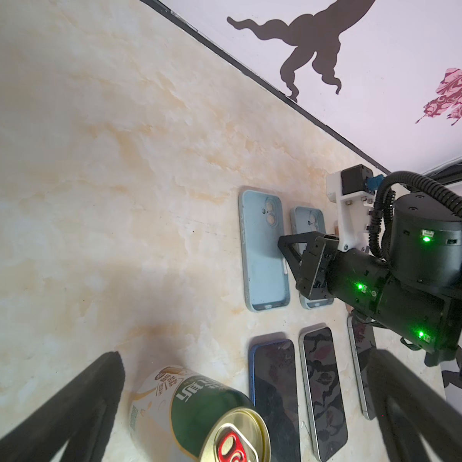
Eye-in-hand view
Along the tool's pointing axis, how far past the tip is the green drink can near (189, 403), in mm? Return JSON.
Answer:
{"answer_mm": 38}
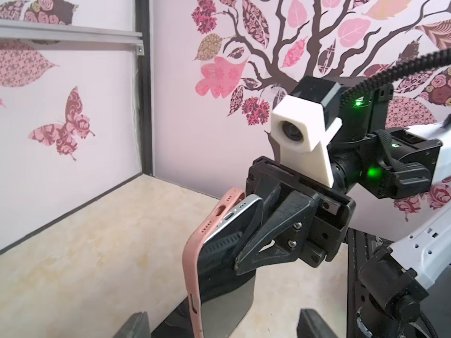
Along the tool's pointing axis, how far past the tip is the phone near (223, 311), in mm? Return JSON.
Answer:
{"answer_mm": 80}
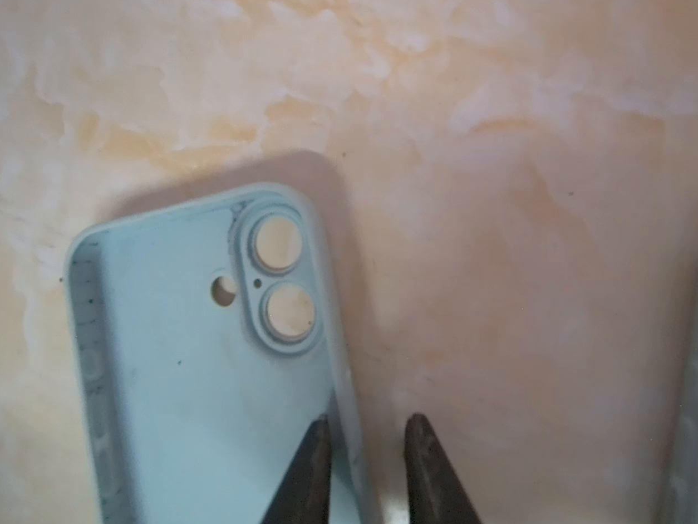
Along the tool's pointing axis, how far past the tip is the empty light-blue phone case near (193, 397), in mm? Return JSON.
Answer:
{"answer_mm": 12}
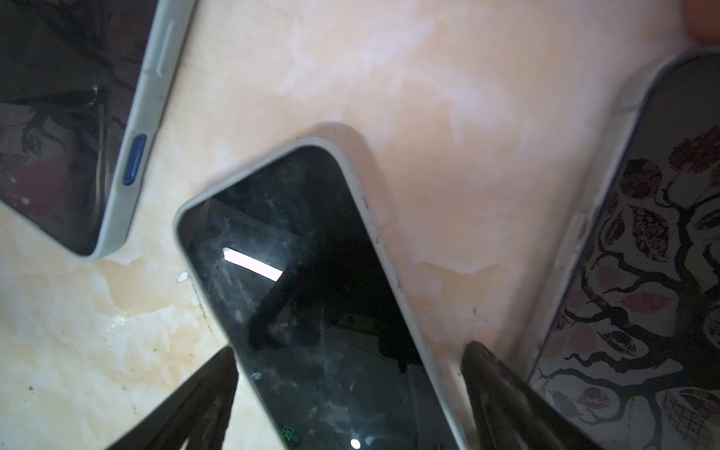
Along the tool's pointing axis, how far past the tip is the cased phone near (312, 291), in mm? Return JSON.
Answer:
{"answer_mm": 11}
